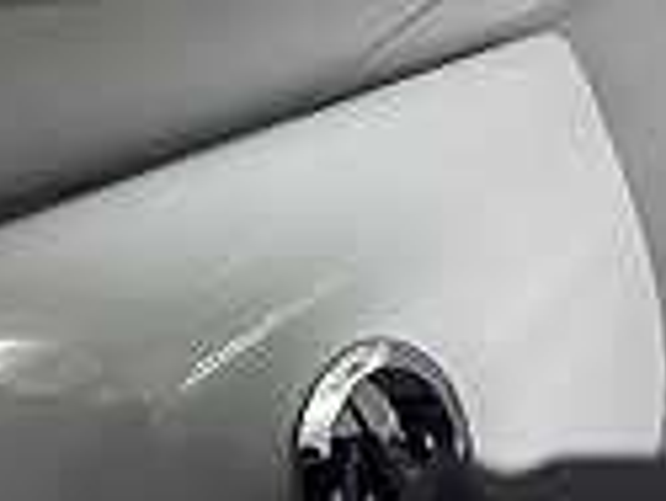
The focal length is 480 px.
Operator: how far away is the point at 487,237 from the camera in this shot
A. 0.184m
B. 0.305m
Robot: A.
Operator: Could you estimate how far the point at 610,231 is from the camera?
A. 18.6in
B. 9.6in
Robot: B.
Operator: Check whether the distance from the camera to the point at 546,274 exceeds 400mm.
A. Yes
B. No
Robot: B.
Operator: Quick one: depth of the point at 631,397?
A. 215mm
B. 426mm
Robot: A.
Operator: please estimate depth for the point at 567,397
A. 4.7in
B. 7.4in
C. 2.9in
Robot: B.
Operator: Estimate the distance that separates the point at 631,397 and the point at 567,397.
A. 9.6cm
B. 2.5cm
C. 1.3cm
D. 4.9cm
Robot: D.
